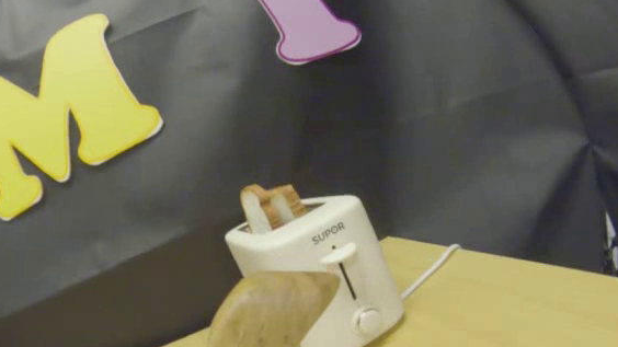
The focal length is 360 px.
1. So how far away from us is the spot at pixel <334, 115> in this picture? Roughly is fine.
Roughly 598 millimetres
2. So how far away from us is the spot at pixel <281, 57> in this picture? Roughly is fine.
Roughly 576 millimetres
3. So how far away from us is the spot at pixel <302, 32> in this picture? Roughly is fine.
Roughly 587 millimetres
4. So how far away from us is the spot at pixel <202, 25> in this picture? Roughly is fine.
Roughly 561 millimetres
5. So how far away from us is the spot at pixel <395, 117> in this picture? Roughly is fine.
Roughly 616 millimetres
6. So how far away from us is the spot at pixel <247, 30> in this picture? Roughly is fine.
Roughly 570 millimetres
7. From the camera, how far is the spot at pixel <99, 220>? Roughly is fine.
Roughly 504 millimetres
